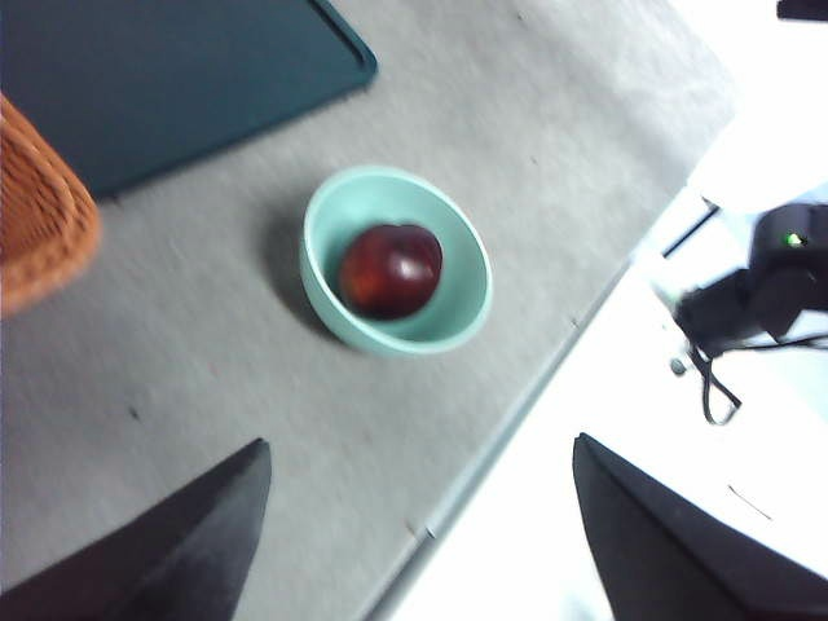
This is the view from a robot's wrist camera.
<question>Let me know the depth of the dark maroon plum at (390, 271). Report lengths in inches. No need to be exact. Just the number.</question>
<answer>13</answer>
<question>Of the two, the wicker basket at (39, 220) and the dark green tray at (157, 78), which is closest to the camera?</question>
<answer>wicker basket</answer>
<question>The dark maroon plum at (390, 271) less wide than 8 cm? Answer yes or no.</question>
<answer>yes</answer>
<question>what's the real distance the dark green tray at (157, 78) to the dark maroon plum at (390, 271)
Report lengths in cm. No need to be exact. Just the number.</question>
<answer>19</answer>
